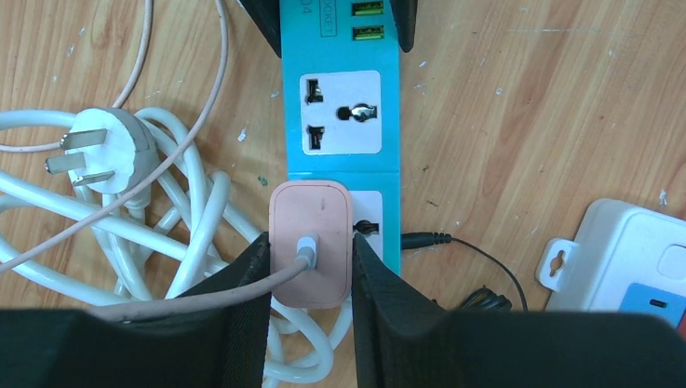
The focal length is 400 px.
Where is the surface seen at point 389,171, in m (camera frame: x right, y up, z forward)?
(0.019, 0.009, 0.169)

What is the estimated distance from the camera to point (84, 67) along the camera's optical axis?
0.194m

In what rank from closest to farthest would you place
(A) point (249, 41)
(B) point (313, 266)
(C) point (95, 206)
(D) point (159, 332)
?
(D) point (159, 332)
(B) point (313, 266)
(C) point (95, 206)
(A) point (249, 41)

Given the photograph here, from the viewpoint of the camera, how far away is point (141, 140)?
15.4cm

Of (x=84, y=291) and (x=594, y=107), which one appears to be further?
(x=594, y=107)

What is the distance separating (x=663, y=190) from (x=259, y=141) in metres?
0.209

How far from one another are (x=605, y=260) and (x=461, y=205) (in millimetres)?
68

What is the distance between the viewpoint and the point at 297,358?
21.6 cm

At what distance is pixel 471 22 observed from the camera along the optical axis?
19.5 centimetres

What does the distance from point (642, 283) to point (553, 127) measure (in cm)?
8.3

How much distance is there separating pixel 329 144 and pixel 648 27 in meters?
0.167

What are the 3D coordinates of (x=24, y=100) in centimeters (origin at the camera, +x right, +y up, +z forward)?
(-16.2, 4.8, 19.5)

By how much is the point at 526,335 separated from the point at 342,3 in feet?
0.506

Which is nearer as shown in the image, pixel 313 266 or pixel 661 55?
pixel 313 266

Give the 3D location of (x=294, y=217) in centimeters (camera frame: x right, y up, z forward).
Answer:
(-1.6, -0.8, 13.1)

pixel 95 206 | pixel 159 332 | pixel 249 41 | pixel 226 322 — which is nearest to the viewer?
pixel 159 332

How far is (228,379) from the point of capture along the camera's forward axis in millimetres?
84

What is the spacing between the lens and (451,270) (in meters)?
0.216

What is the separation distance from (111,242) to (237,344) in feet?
0.401

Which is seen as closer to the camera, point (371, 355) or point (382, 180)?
point (371, 355)

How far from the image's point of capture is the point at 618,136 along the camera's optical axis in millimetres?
206

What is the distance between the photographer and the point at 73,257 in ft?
0.688

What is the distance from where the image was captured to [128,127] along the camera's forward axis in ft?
0.496
